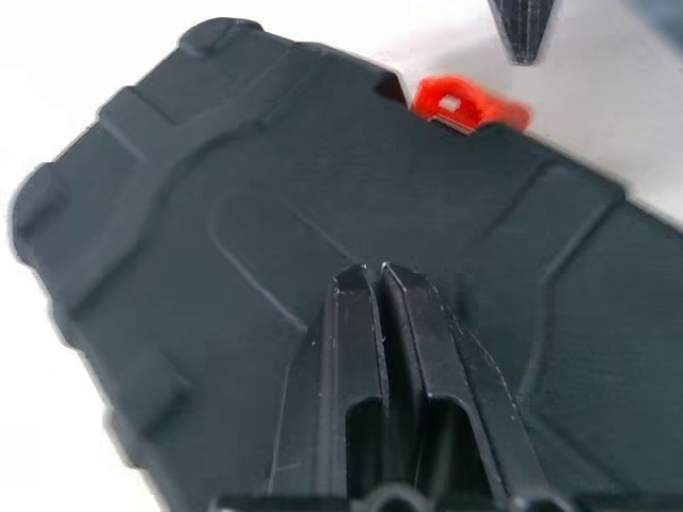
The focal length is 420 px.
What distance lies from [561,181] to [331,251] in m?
0.062

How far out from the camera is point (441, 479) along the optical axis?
0.062m

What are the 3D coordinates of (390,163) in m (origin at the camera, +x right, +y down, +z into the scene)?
(0.014, -0.028, 0.123)

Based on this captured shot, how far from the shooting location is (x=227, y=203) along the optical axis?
13.2cm

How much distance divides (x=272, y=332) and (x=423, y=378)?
2.08 inches

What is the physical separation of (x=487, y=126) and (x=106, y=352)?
0.126 meters

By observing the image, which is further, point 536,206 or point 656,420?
point 536,206

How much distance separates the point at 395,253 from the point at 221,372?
5.3 centimetres

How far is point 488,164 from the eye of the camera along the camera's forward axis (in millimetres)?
115

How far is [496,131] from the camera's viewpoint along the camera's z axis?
0.120 meters

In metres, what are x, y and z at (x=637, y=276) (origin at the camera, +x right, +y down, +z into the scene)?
(0.068, 0.004, 0.095)

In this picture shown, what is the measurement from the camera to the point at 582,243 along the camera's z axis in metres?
0.099

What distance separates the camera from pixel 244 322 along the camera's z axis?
0.108 m

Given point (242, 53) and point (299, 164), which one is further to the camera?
point (242, 53)

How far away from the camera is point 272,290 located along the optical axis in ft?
0.366

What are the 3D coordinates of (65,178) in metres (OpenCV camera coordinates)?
(-0.109, -0.032, 0.165)

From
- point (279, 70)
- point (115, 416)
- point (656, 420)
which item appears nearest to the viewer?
point (656, 420)

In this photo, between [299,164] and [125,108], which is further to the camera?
[125,108]

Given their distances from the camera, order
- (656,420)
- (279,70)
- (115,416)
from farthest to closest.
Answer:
(279,70)
(115,416)
(656,420)

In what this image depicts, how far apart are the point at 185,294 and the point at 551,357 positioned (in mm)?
94

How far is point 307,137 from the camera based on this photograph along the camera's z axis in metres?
0.137

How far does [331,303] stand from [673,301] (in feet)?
0.256

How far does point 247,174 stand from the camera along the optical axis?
13.6cm
